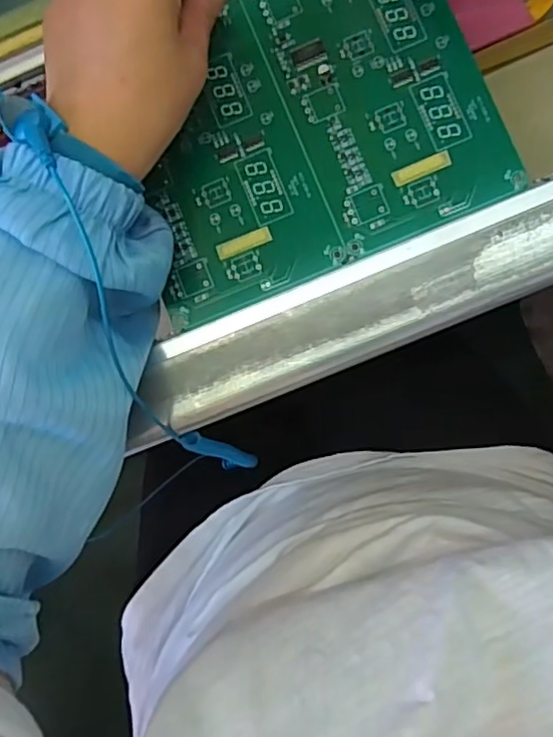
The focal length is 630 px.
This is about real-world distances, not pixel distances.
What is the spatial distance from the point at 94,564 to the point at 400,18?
48.8cm

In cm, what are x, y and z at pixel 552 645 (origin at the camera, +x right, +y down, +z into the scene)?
(11.4, 11.4, 27.2)

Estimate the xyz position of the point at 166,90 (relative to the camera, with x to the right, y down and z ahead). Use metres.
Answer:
(-0.052, -0.132, 0.290)

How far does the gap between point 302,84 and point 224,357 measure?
157 mm

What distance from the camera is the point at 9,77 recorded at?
13.82 inches

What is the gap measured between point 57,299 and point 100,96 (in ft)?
0.309

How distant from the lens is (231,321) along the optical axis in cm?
33.8

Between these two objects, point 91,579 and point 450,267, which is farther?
point 91,579

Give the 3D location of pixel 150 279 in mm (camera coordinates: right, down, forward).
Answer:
(-61, -43, 302)

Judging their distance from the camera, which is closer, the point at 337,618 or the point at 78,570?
the point at 337,618

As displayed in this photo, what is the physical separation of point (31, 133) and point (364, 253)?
0.564ft

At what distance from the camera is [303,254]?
338 mm

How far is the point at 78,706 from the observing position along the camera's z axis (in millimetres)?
539

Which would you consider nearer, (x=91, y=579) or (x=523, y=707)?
(x=523, y=707)

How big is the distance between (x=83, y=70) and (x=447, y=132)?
0.188 meters

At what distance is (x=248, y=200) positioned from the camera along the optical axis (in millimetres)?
343

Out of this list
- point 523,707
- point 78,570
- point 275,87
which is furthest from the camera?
point 78,570

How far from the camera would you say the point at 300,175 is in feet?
1.113

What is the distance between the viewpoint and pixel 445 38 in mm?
332

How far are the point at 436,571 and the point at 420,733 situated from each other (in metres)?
0.080

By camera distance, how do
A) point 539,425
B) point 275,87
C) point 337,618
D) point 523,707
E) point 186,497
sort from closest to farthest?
point 523,707, point 337,618, point 275,87, point 186,497, point 539,425

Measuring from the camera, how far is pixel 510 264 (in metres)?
0.317

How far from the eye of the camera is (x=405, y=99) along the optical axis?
0.334 metres
